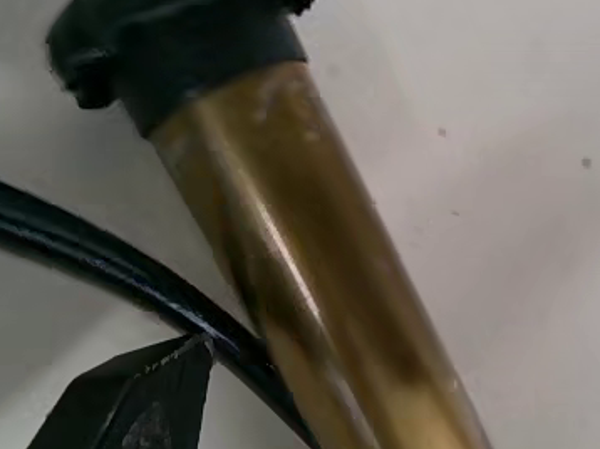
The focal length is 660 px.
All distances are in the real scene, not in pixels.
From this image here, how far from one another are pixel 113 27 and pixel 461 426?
0.088 m

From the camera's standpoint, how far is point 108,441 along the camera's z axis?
0.067m

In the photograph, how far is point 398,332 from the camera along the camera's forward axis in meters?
0.104

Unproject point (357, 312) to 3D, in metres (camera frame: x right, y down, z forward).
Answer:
(0.009, 0.014, 0.102)

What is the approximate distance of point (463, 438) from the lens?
11.1 cm

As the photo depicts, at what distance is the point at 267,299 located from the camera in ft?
0.356

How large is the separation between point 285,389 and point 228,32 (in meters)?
0.061

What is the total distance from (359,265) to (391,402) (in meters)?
0.023

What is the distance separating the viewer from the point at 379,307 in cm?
10.3

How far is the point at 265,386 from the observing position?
0.119 metres

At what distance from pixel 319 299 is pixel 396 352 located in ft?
0.050

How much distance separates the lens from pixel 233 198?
0.365ft

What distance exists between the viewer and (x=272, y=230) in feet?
0.357

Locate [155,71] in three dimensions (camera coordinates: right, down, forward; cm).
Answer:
(-2.3, -2.4, 11.0)

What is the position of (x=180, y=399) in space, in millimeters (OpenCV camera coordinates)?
(-16, 24, 91)

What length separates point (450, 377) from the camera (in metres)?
0.111

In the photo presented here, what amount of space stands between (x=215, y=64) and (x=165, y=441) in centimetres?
5.9
